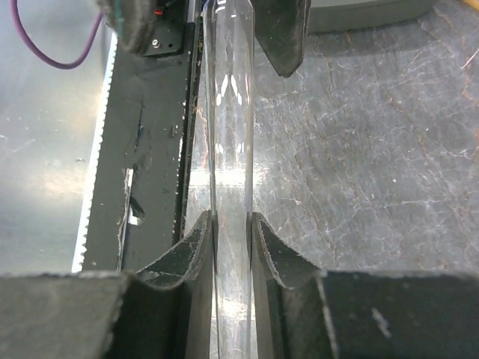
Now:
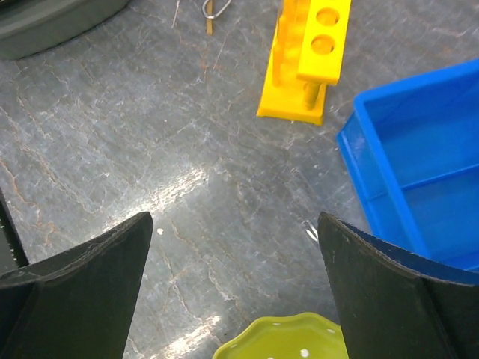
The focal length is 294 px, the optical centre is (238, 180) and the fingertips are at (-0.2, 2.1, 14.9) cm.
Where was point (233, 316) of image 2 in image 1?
out of view
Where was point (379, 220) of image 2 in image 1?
out of view
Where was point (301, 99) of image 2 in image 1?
out of view
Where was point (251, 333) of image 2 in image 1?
out of view
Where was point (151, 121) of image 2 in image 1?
[377, 172]
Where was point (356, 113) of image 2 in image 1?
out of view
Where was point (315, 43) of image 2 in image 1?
out of view
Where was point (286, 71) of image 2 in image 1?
out of view
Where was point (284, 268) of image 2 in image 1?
out of view
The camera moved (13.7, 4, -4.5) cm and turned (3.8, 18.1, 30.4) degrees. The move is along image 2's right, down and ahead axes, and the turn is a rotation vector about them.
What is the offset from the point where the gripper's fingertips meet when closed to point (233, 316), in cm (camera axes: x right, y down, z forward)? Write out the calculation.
In image 1: out of view, so can't triangulate
Estimated depth: about 30.7 cm
Right of the camera: about -0.5 cm
Down from the camera: about 14.4 cm
From the fingertips = (right, down, depth) - fingertips = (-0.5, 14.4, 30.7) - (-0.2, 2.1, 14.9) = (-0.3, 12.3, 15.8) cm
Between the fingers? no
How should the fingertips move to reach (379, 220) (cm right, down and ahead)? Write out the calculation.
In image 1: out of view, so can't triangulate
Estimated depth: about 29.5 cm
Right of the camera: about 14.3 cm
Down from the camera: about 4.1 cm
From the fingertips = (right, down, depth) - fingertips = (14.3, 4.1, 29.5) - (-0.2, 2.1, 14.9) = (14.5, 2.0, 14.6) cm
Between the fingers? no
